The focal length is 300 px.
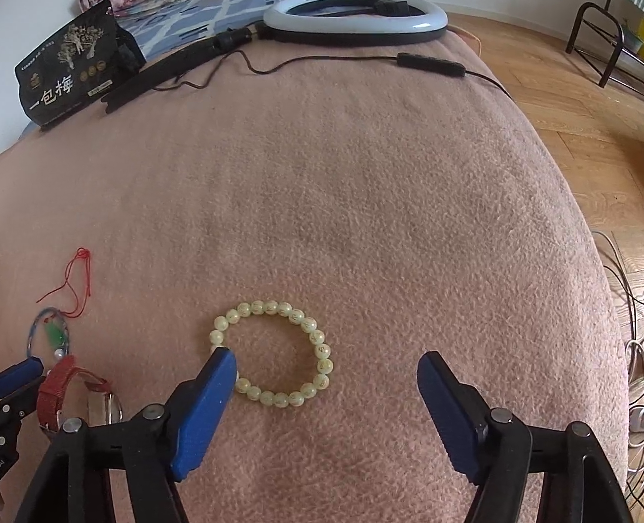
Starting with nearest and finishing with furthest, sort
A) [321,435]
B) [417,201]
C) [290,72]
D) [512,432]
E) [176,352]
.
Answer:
[512,432] < [321,435] < [176,352] < [417,201] < [290,72]

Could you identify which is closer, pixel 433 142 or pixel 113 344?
pixel 113 344

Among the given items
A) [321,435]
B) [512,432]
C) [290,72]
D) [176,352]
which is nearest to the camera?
[512,432]

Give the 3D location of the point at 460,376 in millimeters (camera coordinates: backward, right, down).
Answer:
(-135, 70, 58)

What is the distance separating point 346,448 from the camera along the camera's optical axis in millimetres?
126

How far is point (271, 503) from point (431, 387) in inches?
4.06

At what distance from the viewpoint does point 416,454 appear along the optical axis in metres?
0.12

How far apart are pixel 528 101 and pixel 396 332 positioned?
3.267ft

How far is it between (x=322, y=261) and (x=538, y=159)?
0.20 m

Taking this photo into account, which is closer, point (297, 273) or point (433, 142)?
point (297, 273)

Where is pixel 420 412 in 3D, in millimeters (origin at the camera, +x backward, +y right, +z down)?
(-130, 48, 73)

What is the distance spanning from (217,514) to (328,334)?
121mm

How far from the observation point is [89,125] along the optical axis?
297mm

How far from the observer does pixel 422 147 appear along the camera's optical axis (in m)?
0.20

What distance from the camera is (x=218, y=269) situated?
0.17m

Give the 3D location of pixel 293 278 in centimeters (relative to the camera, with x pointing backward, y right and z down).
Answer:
(-16.6, -1.6, 0.9)

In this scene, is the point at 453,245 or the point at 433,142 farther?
the point at 433,142

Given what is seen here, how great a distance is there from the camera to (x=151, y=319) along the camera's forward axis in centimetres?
16.4

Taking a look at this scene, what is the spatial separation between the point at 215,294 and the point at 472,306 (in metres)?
0.14

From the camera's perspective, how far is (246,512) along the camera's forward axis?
0.372 feet

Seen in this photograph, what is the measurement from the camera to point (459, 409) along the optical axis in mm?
74

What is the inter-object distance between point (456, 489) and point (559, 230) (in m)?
0.17

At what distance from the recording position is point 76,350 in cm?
16.1
